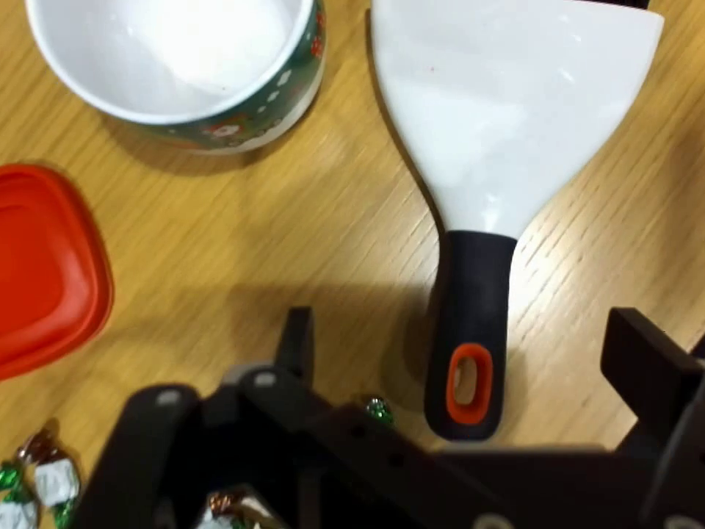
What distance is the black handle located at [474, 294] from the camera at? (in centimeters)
25.8 centimeters
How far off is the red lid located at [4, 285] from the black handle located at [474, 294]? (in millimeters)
256 millimeters
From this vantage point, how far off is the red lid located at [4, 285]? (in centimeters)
30.0 centimeters
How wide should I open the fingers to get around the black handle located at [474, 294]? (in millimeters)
33 millimeters
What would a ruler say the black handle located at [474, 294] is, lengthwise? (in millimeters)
100 millimeters
